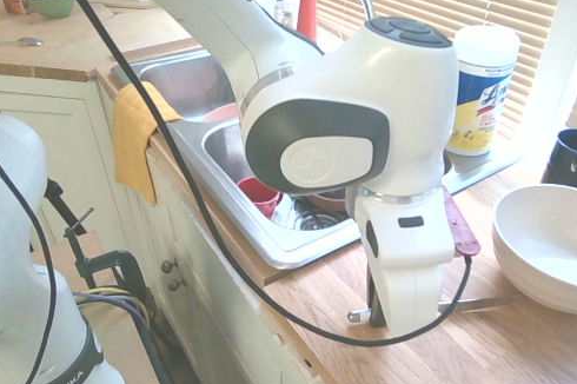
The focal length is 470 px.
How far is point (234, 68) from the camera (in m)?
0.424
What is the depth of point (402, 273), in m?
0.389
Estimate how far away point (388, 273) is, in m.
0.389
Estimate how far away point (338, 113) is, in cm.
33.2
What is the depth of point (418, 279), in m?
0.388
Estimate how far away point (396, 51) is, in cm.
32.9
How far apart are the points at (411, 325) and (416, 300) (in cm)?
2.8
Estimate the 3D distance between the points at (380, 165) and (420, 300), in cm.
12.3
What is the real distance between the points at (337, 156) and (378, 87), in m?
0.058
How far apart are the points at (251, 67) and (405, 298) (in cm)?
23.6
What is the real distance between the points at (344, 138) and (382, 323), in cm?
28.6
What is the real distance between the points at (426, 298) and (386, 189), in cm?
9.8
